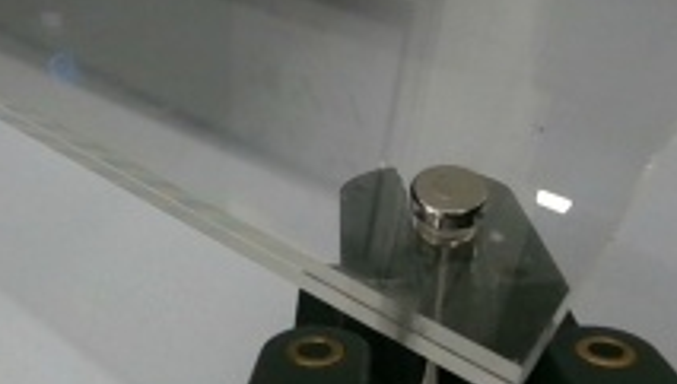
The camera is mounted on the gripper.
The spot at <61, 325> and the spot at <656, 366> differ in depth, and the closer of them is the spot at <656, 366>.
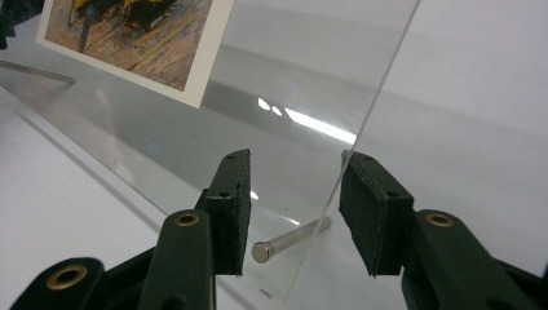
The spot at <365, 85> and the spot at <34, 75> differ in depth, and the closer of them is the spot at <365, 85>.
